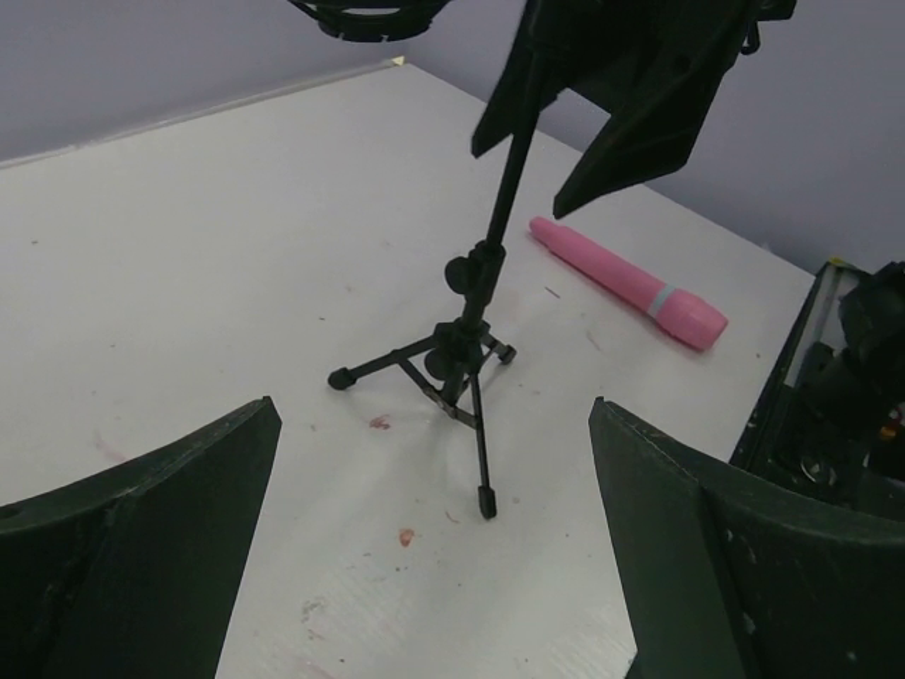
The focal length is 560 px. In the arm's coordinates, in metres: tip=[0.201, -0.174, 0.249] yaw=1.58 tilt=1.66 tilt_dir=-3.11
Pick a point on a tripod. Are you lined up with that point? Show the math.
Tripod: at (460, 345)
Spot straight below the gripper: (373, 669)
Gap right in the picture ~ 0.034 m
Gap up in the picture ~ 0.173 m
Picture right, in the arm's axes = (cos(yaw), sin(yaw)) = (cos(1.58), sin(1.58)) = (-0.009, 1.000)
Picture up, in the arm's axes = (-sin(yaw), cos(yaw)) = (-1.000, -0.009)
Move = gap right * picture right + gap up * picture up = 0.034 * (-0.009, 1.000) + 0.173 * (-1.000, -0.009) = (-0.173, 0.032) m
Target = tip + move = (0.201, -0.174) + (-0.173, 0.032) = (0.028, -0.142) m
Distance to move = sqrt((-0.173)**2 + 0.032**2) = 0.176 m
Lined up (within 0.02 m)? 0.176 >= 0.02, so no
